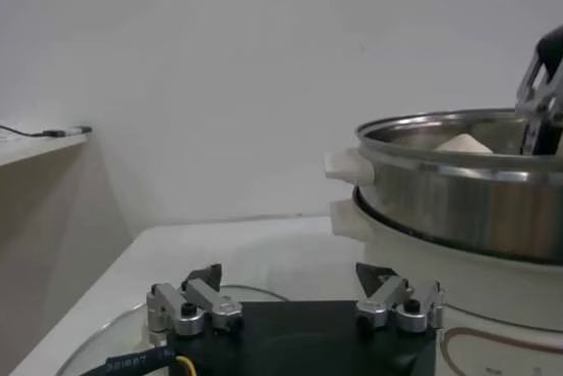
How wide is the white handle at 347,167, for grasping purposes (mm)?
46 millimetres
